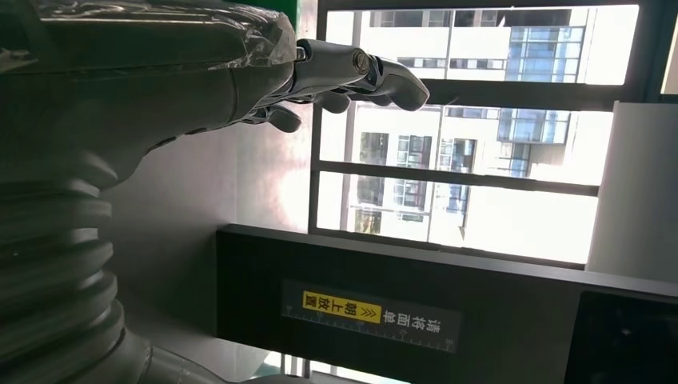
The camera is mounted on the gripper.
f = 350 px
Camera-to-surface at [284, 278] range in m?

around 0.381 meters

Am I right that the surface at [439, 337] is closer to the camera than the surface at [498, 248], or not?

yep

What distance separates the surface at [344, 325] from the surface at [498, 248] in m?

around 1.986 meters

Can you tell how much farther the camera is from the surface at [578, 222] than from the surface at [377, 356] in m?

around 1.550 meters

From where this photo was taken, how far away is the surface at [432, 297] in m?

around 0.340 meters

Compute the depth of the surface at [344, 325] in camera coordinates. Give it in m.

around 0.368 meters

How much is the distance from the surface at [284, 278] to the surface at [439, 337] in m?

around 0.173 meters

